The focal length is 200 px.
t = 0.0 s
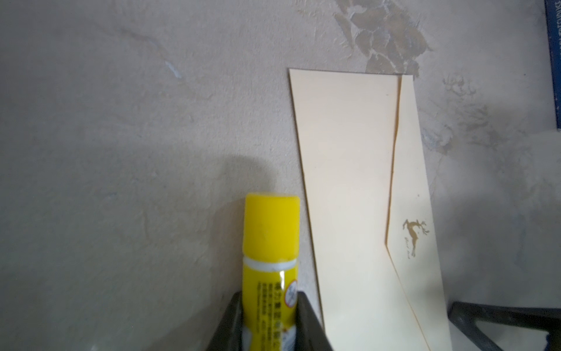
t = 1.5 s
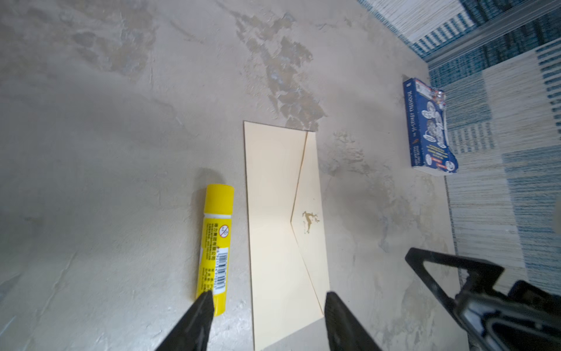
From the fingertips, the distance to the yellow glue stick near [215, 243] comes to 0.09 m.
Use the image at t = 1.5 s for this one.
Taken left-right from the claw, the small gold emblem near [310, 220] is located 0.06 m to the right.
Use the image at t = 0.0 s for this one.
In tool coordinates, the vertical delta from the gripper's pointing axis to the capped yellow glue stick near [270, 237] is 0.03 m up.
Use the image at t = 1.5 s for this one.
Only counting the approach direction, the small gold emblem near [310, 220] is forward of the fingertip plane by 0.14 m.
